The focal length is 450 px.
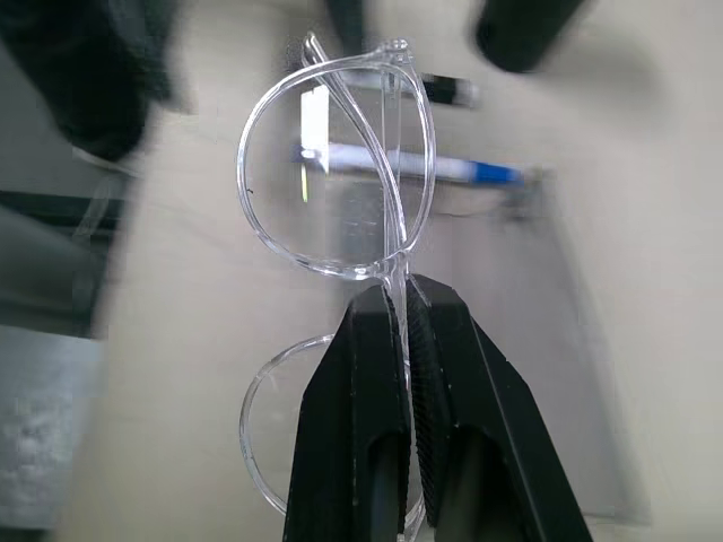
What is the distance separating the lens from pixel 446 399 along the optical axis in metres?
0.063

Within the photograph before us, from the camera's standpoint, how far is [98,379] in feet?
0.636

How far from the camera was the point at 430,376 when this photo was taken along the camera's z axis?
0.069 m

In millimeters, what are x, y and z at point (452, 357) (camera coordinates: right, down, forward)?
(15, 13, 67)

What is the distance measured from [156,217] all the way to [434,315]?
197mm

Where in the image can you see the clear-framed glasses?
[338, 191]

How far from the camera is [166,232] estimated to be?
0.745 ft

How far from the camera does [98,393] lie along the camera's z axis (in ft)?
0.628

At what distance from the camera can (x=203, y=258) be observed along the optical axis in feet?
0.727

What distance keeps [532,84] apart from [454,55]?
0.058 m

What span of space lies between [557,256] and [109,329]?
233 millimetres

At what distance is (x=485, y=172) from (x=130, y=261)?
20.0 centimetres

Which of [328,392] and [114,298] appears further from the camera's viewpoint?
[114,298]

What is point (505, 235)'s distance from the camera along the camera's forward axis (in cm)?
25.3

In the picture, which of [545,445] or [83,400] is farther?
[83,400]

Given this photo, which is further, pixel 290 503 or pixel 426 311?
pixel 426 311

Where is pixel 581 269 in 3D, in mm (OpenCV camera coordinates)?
(125, -1, 247)

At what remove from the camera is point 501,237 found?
0.252 m
